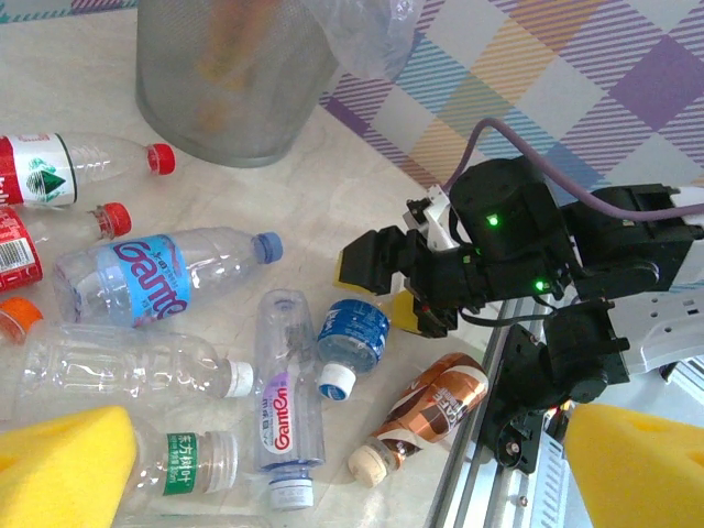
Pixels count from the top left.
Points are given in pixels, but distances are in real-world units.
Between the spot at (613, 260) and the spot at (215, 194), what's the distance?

~403 millimeters

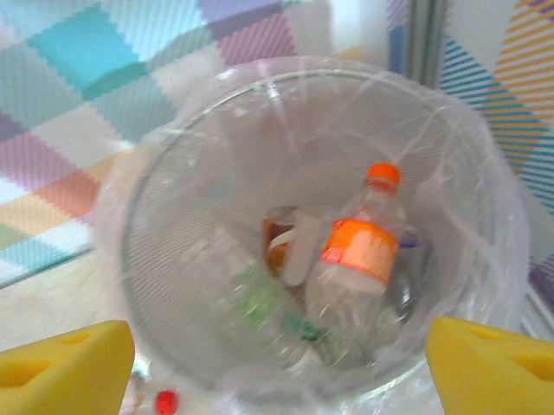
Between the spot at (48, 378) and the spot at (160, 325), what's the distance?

~179 millimeters

